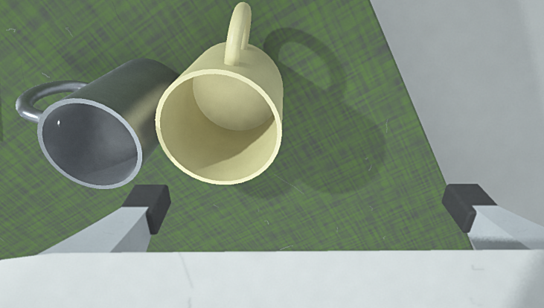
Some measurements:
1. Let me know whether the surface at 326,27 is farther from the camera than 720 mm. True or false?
false
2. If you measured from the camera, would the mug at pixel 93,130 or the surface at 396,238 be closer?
the mug at pixel 93,130
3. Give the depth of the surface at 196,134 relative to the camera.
about 295 mm
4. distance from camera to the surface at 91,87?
about 233 mm
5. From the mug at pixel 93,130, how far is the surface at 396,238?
about 342 mm
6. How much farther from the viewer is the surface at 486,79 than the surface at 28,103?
about 881 mm
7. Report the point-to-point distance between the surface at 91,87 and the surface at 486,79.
about 1249 mm
